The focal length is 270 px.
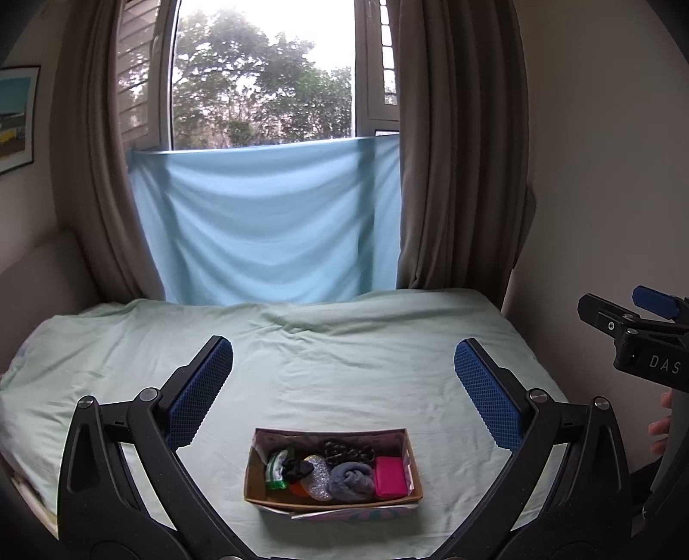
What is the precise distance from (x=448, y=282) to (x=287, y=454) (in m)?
0.90

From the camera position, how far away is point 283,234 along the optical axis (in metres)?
1.08

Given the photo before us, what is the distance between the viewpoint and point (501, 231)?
3.164 ft

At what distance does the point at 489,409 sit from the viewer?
0.08 m

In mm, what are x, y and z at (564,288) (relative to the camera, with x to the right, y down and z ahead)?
(772, 73, 682)

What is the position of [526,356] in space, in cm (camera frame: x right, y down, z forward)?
(60.4, 29.0, 68.5)

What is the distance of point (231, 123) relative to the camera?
95.1cm

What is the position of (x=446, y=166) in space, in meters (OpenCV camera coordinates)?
(0.354, -0.345, 0.813)

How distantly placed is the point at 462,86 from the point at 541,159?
405mm

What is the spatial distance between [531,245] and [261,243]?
1.11 m

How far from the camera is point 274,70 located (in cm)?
88.4

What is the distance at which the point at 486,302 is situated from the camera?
94.1 cm

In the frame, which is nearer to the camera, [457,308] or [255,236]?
[457,308]

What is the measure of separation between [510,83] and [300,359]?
1.27m

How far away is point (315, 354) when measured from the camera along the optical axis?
0.76 m

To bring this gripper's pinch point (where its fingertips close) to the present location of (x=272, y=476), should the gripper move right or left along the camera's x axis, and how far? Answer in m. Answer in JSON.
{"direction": "left", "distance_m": 0.136}

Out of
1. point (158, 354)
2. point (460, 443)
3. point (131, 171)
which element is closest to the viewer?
point (460, 443)

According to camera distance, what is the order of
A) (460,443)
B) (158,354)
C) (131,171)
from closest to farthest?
(460,443) < (158,354) < (131,171)

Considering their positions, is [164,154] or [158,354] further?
[164,154]

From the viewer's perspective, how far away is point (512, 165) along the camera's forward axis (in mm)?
844

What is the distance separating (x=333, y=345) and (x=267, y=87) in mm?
1058

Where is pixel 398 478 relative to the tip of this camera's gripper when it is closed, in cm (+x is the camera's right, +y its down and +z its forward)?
(10.8, 37.6, 25.8)

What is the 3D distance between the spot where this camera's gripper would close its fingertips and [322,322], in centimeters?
74.7

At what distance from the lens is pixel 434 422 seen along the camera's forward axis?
536 millimetres

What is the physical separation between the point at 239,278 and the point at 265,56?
3.324 feet

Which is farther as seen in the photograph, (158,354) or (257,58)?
(257,58)

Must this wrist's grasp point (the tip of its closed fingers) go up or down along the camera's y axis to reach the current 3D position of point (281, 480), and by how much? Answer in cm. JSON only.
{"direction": "down", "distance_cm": 36.4}
